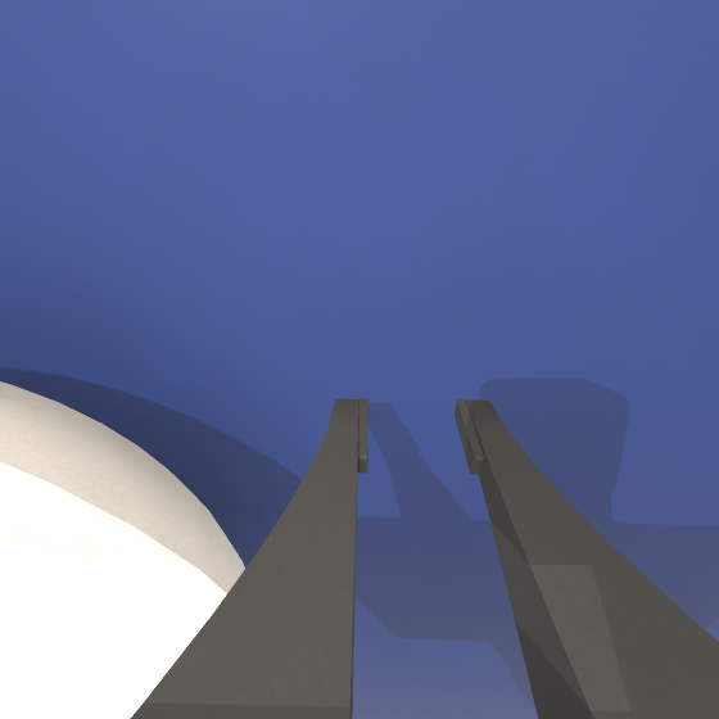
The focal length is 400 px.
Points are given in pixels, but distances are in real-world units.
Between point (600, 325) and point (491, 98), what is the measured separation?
2.18 inches

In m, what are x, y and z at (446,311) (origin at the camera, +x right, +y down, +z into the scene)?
(0.020, -0.011, 0.093)

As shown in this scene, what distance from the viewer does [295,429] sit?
117 millimetres

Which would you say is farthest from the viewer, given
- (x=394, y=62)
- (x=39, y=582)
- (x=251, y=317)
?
(x=39, y=582)

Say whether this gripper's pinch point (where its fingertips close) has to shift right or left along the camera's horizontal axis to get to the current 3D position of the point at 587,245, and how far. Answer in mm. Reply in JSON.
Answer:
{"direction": "right", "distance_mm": 35}

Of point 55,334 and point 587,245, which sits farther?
point 55,334

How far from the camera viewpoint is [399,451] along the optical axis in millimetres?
121

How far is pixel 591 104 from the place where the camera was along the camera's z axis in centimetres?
6.8

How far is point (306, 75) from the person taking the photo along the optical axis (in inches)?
2.68

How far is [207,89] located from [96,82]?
2.0cm

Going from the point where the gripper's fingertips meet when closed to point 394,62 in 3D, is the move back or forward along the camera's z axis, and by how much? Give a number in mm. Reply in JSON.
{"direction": "back", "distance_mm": 29}

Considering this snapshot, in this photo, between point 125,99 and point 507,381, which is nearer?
point 125,99

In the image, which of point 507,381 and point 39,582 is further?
point 39,582

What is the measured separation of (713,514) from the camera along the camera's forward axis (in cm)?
13.0

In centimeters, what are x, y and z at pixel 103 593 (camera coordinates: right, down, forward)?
(-10.7, 9.8, 16.6)

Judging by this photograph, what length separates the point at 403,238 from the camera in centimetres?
8.3

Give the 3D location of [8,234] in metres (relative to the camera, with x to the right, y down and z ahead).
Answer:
(-0.077, -0.028, 0.087)

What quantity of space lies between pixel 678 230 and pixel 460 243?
0.043 meters

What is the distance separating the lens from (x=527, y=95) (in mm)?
68

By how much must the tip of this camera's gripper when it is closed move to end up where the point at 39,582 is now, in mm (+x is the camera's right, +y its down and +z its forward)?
(-145, 81, 69)

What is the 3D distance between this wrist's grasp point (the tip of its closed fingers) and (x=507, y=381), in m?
0.028

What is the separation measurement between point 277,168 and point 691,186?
7.9cm

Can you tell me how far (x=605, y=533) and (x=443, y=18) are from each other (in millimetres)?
156

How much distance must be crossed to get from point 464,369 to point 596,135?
0.055 meters

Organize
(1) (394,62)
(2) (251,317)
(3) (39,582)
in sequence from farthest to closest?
(3) (39,582) > (2) (251,317) > (1) (394,62)

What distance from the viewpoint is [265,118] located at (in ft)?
0.237

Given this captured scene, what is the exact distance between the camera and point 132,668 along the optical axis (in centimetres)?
16.0
